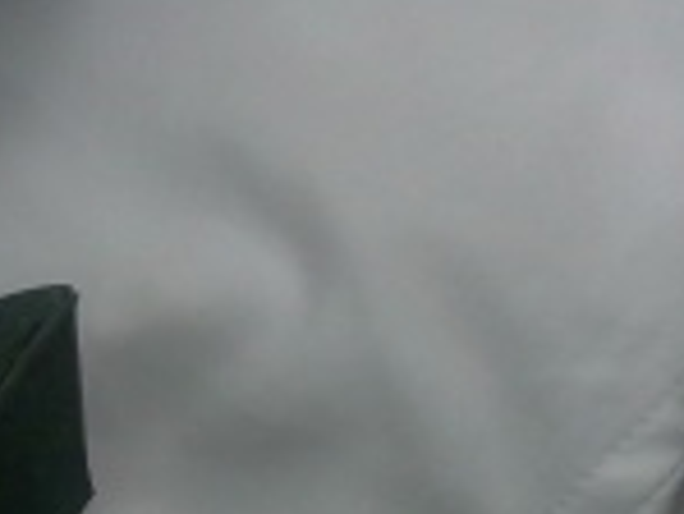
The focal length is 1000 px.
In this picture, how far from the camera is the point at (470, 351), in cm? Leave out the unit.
9.7
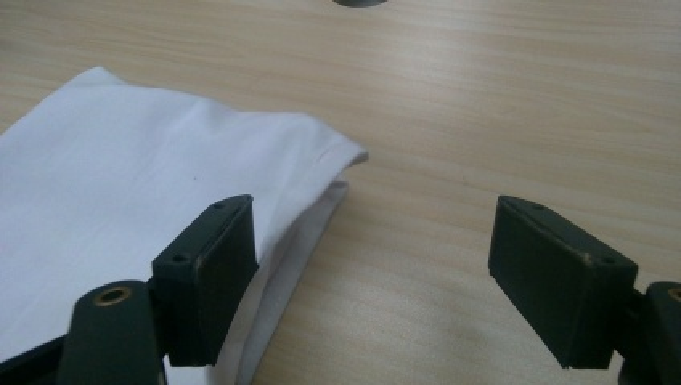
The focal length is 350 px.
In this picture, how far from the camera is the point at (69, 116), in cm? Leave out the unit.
14.7
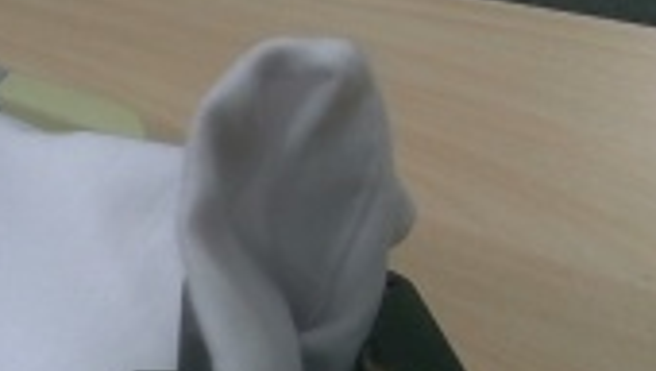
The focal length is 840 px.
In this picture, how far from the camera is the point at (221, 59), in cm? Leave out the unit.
37.8
